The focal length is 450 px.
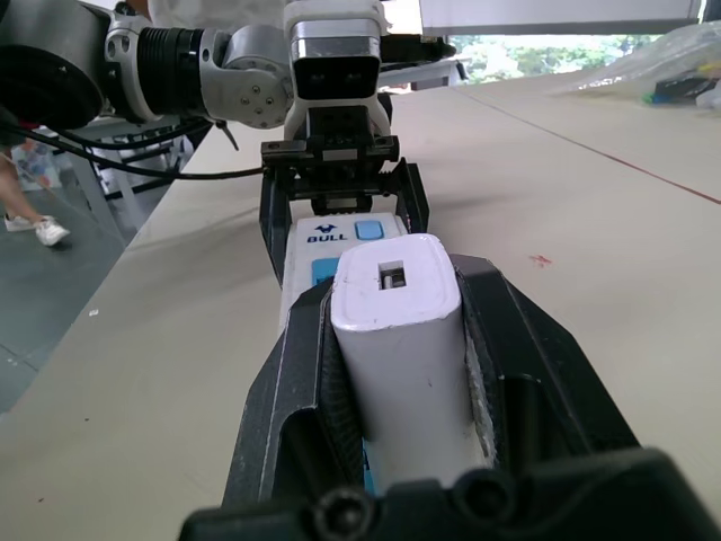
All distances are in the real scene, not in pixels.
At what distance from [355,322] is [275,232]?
0.515ft

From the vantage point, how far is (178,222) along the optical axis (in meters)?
0.37

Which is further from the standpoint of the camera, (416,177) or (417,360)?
(416,177)

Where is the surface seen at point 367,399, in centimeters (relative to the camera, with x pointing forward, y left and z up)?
(7.8, -0.2, -2.2)

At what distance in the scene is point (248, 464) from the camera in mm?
62

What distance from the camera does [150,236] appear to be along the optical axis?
34.7 centimetres

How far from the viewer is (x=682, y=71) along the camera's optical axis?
0.50 meters

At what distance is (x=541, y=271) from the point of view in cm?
24.8

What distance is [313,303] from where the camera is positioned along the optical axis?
0.278 feet

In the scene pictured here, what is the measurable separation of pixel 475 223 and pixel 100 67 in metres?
0.26

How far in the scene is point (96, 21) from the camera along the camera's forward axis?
0.28m

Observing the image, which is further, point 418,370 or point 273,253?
point 273,253

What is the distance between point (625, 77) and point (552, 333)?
641 mm

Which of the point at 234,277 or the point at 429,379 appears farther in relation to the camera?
the point at 234,277

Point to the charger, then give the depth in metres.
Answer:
(400, 338), 0.072 metres

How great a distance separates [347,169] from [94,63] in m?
0.18

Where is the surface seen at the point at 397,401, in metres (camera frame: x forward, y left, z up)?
(0.077, -0.007, -0.022)

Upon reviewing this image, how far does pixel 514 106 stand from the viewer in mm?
561
